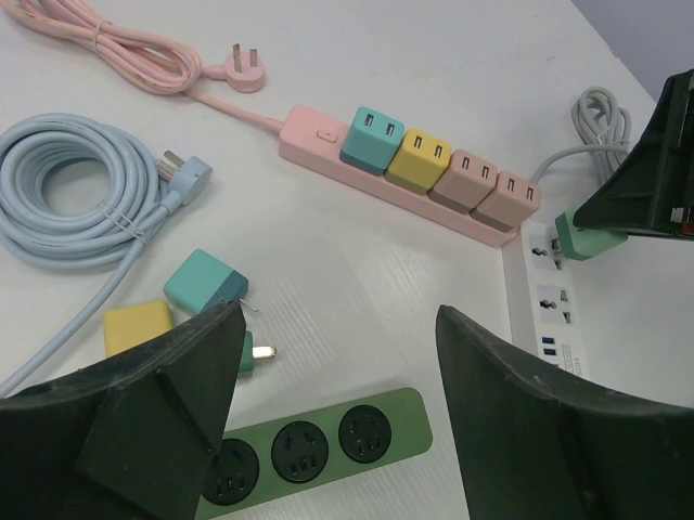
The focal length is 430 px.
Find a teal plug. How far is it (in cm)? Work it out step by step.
Position in the image: (374, 135)
Opposite edges: (360, 168), (384, 115)
Apparent size = √((384 − 360)² + (168 − 115)²) = 58 px
Actual size ≈ 4.8 cm
Distance = focal length × actual size / apparent size = 430 × 4.8 / 58 = 35.6 cm
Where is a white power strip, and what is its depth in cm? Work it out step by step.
Position in the image: (543, 309)
Opposite edges: (509, 309), (574, 297)
Apparent size = √((574 − 509)² + (309 − 297)²) = 66 px
Actual size ≈ 5.7 cm
Distance = focal length × actual size / apparent size = 430 × 5.7 / 66 = 37.1 cm
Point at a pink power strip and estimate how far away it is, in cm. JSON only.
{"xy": [311, 135], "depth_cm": 36.3}
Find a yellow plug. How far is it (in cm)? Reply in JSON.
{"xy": [131, 325], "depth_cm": 27.3}
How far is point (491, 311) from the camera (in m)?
0.380
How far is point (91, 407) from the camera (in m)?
0.064
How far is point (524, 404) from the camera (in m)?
0.071
